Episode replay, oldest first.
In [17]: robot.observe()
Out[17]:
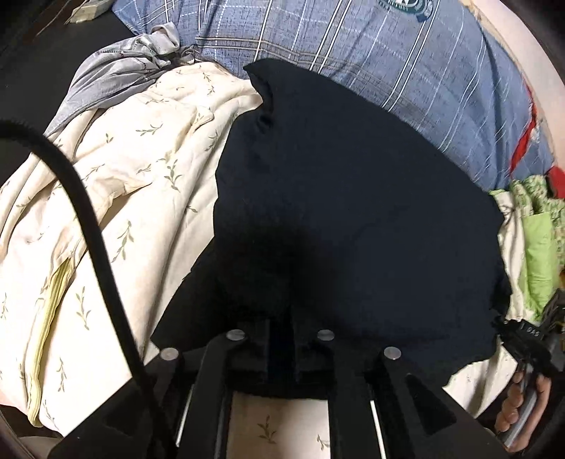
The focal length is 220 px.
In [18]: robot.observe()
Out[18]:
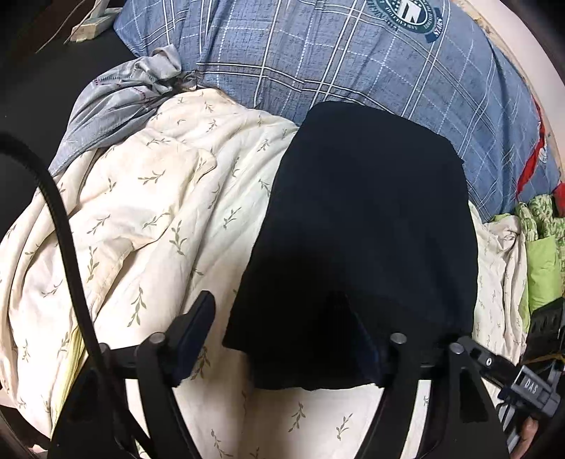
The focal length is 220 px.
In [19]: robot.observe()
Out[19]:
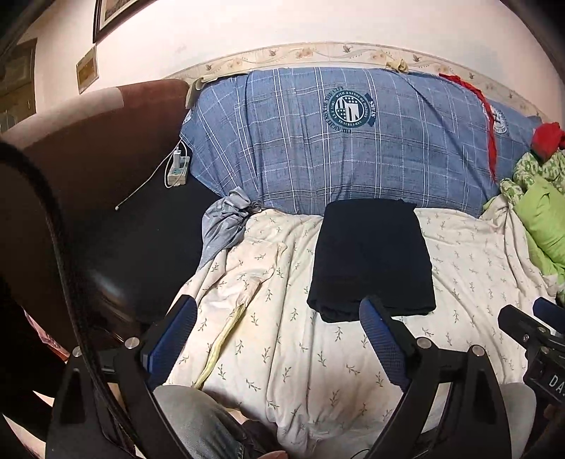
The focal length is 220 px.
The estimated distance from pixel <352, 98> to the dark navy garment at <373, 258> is 46.2 cm.
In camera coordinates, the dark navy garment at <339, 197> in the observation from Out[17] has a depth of 14.8 cm.
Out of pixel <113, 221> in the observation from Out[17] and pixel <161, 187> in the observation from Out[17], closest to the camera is pixel <113, 221> in the observation from Out[17].
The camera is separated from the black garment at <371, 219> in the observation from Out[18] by 15.5 cm.
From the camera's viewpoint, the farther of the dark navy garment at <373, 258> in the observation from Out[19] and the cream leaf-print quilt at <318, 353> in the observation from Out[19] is the dark navy garment.
